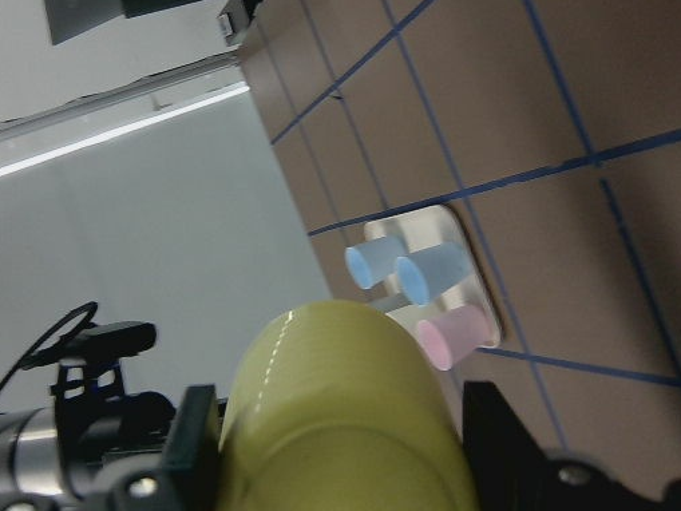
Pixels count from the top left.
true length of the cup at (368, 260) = 10 cm
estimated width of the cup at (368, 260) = 6 cm
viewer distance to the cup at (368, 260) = 102 cm
